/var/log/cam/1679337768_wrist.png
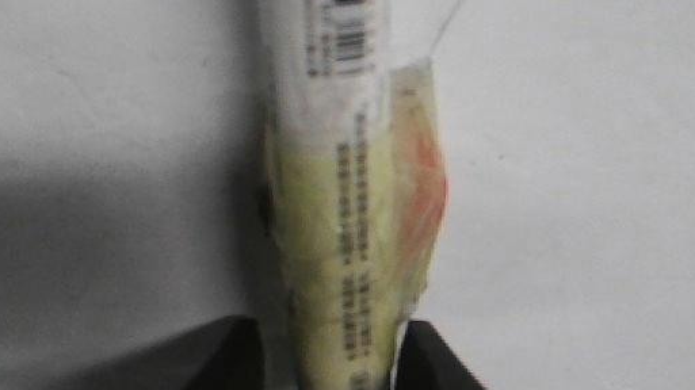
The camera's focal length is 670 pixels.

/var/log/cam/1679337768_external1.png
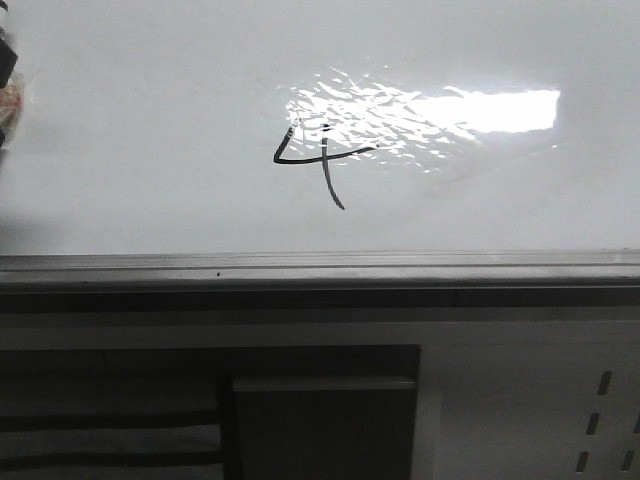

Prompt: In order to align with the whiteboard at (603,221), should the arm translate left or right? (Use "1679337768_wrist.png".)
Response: right

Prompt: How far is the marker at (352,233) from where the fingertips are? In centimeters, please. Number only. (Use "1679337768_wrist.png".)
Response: 3.9

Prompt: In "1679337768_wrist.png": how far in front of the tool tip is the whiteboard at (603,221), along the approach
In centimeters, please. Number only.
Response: 1.8

